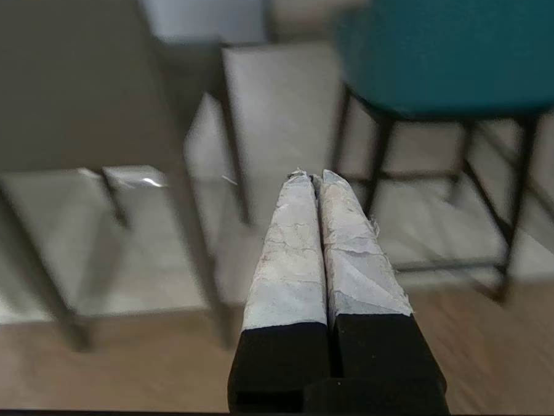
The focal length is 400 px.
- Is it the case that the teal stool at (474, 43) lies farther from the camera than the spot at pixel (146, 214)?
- No
